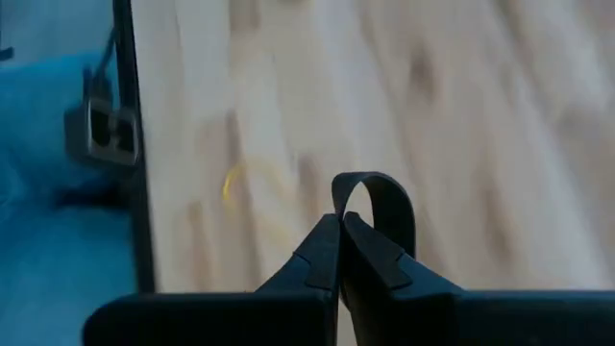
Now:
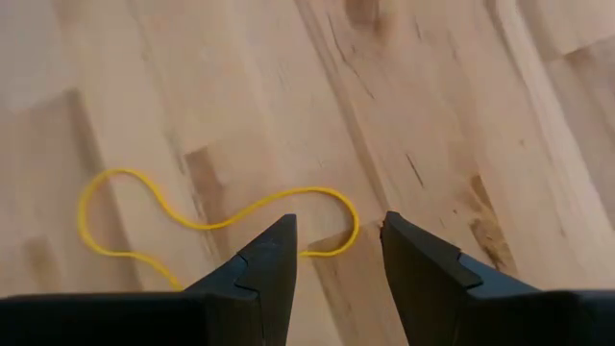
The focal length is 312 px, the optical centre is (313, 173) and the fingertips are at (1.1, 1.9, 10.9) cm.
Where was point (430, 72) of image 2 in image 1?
[463, 117]
